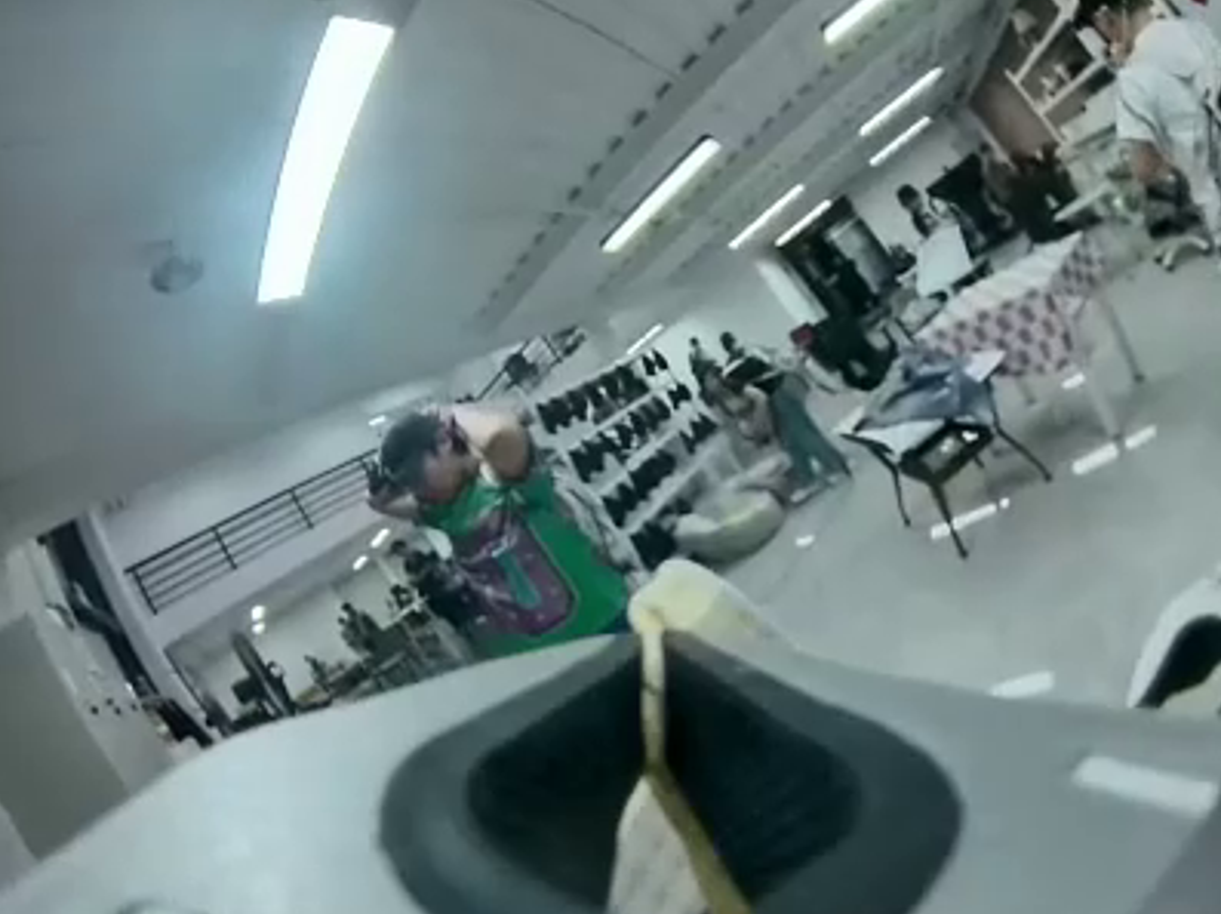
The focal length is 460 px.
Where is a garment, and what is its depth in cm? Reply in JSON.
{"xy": [542, 586], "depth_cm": 111.7}
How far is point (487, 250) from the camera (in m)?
3.127
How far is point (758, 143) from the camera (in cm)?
415.0
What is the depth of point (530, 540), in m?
1.147
